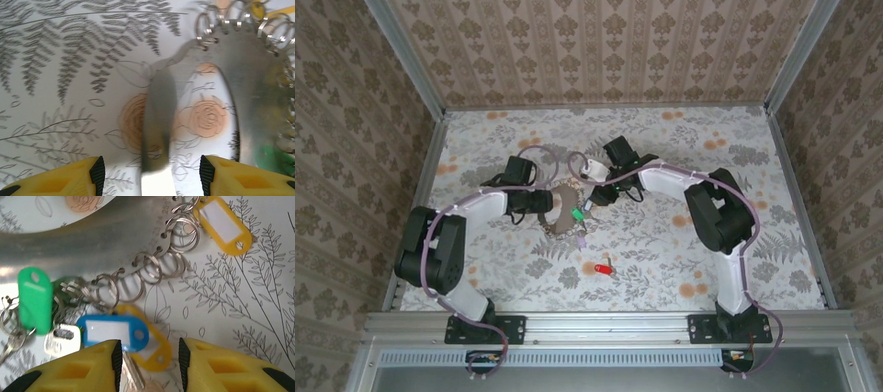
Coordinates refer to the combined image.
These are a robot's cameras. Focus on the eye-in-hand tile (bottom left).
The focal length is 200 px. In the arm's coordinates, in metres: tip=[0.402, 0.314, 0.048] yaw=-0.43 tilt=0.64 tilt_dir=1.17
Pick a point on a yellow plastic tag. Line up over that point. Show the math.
Yellow plastic tag: pixel (222, 223)
Spot straight below the gripper: (151, 341)
Offset right in the image ≈ 0.050 m
Offset up in the image ≈ 0.077 m
Image right, in the arm's axes = (cos(yaw), sin(yaw)) = (cos(-0.43), sin(-0.43)) = (0.909, -0.417)
Image up, in the arm's axes = (-sin(yaw), cos(yaw)) = (0.417, 0.909)
Move = offset right × image right + offset up × image up = 0.050 × (0.909, -0.417) + 0.077 × (0.417, 0.909) = (0.078, 0.049) m
Target = tip + move = (0.402, 0.314) + (0.078, 0.049) = (0.480, 0.363) m
Length of the move = √(0.078² + 0.049²) = 0.092 m
Lined up before the move (within 0.02 m)? 0.092 ≥ 0.02, so no
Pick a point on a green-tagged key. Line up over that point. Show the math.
Green-tagged key: pixel (34, 298)
Spot straight below the gripper: (151, 341)
Offset right in the image ≈ -0.068 m
Offset up in the image ≈ 0.025 m
Image right, in the arm's axes = (cos(yaw), sin(yaw)) = (cos(-0.43), sin(-0.43)) = (0.909, -0.417)
Image up, in the arm's axes = (-sin(yaw), cos(yaw)) = (0.417, 0.909)
Move = offset right × image right + offset up × image up = -0.068 × (0.909, -0.417) + 0.025 × (0.417, 0.909) = (-0.051, 0.051) m
Target = tip + move = (0.402, 0.314) + (-0.051, 0.051) = (0.351, 0.365) m
Length of the move = √((-0.051)² + 0.051²) = 0.072 m
Lined up before the move (within 0.02 m)? 0.072 ≥ 0.02, so no
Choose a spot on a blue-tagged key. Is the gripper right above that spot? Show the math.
Blue-tagged key: pixel (113, 333)
Spot straight below the gripper: (151, 341)
Offset right in the image ≈ -0.023 m
Offset up in the image ≈ 0.004 m
Image right, in the arm's axes = (cos(yaw), sin(yaw)) = (cos(-0.43), sin(-0.43)) = (0.909, -0.417)
Image up, in the arm's axes = (-sin(yaw), cos(yaw)) = (0.417, 0.909)
Move = offset right × image right + offset up × image up = -0.023 × (0.909, -0.417) + 0.004 × (0.417, 0.909) = (-0.019, 0.013) m
Target = tip + move = (0.402, 0.314) + (-0.019, 0.013) = (0.383, 0.327) m
Length of the move = √((-0.019)² + 0.013²) = 0.023 m
Lined up (within 0.02 m)? 0.023 ≥ 0.02, so no
